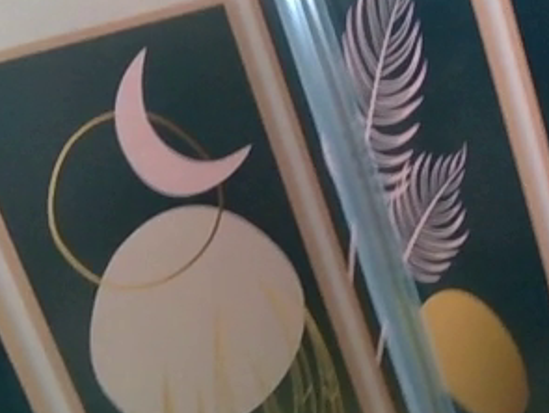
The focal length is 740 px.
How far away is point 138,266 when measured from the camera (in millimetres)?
782

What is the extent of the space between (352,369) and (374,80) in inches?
14.07

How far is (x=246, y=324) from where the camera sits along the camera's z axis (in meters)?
0.845

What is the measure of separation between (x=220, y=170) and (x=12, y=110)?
227mm

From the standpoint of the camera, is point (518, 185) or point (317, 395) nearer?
point (518, 185)

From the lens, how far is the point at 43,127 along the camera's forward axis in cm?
73.5

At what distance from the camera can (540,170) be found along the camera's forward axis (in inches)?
27.12

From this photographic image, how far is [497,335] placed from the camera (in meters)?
0.825

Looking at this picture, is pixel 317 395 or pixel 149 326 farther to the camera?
pixel 317 395

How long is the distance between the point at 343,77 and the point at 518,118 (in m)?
0.252

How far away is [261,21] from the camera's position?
2.815ft

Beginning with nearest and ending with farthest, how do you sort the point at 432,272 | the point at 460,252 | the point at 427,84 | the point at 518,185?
the point at 518,185, the point at 427,84, the point at 460,252, the point at 432,272

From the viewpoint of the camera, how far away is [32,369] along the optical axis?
0.726m

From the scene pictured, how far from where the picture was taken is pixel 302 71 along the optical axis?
2.884 ft

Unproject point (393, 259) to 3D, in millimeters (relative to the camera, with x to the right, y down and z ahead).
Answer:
(150, 67, 915)

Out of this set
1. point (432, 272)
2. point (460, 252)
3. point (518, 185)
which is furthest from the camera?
point (432, 272)

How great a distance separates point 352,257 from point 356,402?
183mm

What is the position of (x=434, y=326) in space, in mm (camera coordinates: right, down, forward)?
(203, 152, 915)

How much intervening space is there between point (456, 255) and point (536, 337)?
0.127 metres

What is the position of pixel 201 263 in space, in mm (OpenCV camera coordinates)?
(-79, 63, 819)

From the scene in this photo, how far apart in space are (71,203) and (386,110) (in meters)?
0.361

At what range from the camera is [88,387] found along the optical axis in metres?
0.753

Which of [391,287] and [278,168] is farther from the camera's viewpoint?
[391,287]
